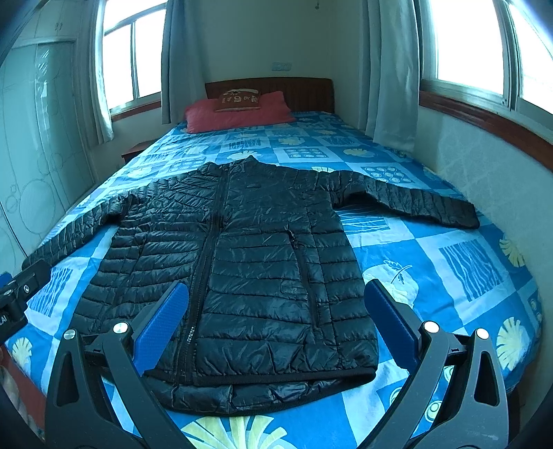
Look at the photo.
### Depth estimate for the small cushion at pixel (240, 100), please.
138.4 cm

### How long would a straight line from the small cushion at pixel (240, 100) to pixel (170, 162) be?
85.8 cm

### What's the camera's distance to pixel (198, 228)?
41.8 cm

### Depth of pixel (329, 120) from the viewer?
152.7 cm

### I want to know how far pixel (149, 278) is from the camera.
30.0 cm

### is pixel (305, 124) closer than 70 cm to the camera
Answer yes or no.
no

